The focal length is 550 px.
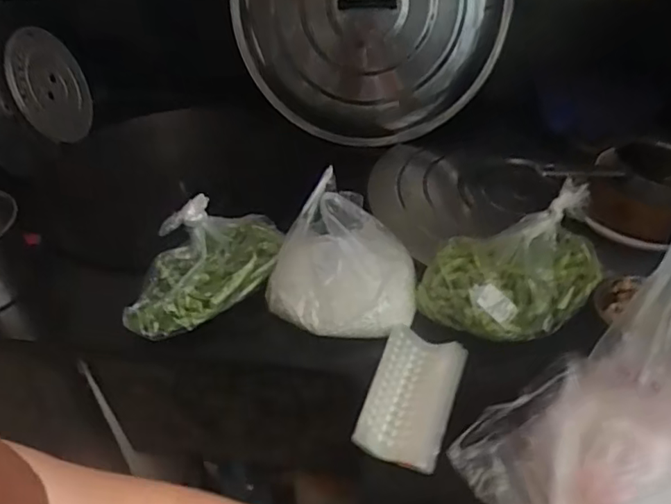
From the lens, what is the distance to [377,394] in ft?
2.075

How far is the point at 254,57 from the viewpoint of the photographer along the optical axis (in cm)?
132.9

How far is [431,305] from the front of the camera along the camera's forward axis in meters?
0.746

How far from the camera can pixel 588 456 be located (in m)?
0.403

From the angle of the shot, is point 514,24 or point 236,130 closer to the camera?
point 514,24

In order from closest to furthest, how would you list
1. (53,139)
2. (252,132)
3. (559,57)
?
(559,57)
(53,139)
(252,132)

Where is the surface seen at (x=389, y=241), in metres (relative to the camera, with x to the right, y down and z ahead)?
(0.074, -0.014, 0.755)

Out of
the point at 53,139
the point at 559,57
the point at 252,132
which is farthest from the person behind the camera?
the point at 252,132

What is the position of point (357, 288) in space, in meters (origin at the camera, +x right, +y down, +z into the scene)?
(0.028, 0.047, 0.705)

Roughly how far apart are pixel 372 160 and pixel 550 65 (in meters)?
0.378

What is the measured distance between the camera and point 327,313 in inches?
27.74

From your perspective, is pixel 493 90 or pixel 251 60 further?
pixel 251 60

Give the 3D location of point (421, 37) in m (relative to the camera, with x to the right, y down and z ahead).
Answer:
(0.158, -0.393, 1.021)

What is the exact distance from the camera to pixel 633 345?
48.7 centimetres

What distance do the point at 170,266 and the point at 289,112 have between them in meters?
0.539

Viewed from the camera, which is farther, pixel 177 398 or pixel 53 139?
pixel 53 139

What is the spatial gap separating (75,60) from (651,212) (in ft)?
3.920

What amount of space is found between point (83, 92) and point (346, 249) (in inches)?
37.51

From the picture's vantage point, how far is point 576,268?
740 millimetres

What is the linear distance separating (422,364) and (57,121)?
2.910 ft

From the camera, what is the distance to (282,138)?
123.6cm

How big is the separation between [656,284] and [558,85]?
2.182 feet

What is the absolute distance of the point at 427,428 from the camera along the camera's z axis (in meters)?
0.630
